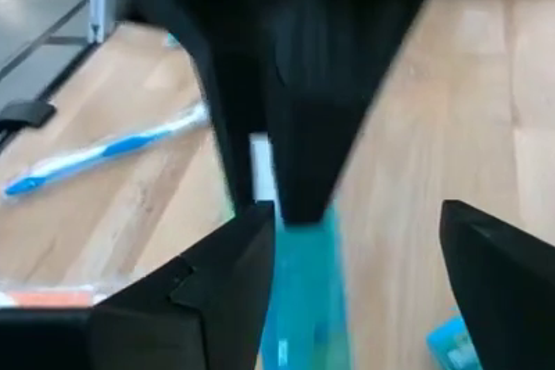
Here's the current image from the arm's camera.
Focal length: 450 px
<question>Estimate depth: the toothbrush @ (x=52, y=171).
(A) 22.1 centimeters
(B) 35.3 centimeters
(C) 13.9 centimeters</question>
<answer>B</answer>
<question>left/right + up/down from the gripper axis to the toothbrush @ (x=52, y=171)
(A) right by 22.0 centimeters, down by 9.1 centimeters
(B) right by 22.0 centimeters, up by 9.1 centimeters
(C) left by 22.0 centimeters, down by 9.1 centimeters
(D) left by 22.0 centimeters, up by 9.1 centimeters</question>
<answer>C</answer>
